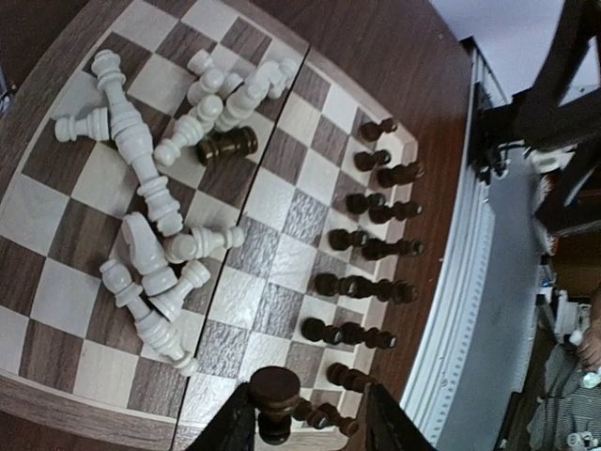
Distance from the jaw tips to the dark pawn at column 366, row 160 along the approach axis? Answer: About 166mm.
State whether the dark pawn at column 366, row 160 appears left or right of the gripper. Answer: Right.
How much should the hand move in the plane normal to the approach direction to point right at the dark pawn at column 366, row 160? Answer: Right by 39mm, then up by 43mm.
